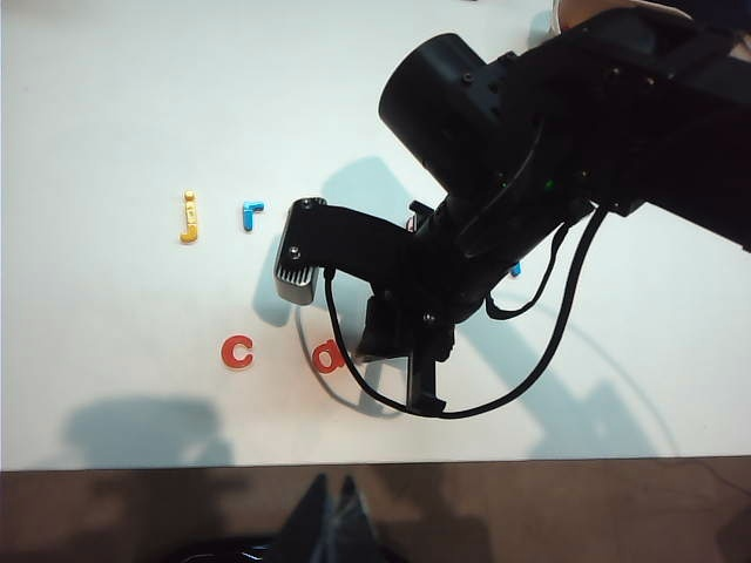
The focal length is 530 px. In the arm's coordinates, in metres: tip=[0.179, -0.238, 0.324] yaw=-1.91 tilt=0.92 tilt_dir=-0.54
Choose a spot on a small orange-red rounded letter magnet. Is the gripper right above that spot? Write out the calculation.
Small orange-red rounded letter magnet: pixel (230, 360)
Going straight down, the gripper lands at: (238, 496)
Error right in the image ≈ -0.028 m
Error up in the image ≈ 0.092 m
Image right, in the arm's axes = (cos(yaw), sin(yaw)) = (cos(-1.91), sin(-1.91)) = (-0.333, -0.943)
Image up, in the arm's axes = (-sin(yaw), cos(yaw)) = (0.943, -0.333)
Move = error right · image right + error up · image up = -0.028 · (-0.333, -0.943) + 0.092 · (0.943, -0.333) = (0.096, -0.004) m
New position = tip + move = (0.179, -0.238) + (0.096, -0.004) = (0.275, -0.242) m
Distance to move = √(0.096² + (-0.004)²) = 0.096 m
Lined up (within 0.02 m)? 0.096 ≥ 0.02, so no
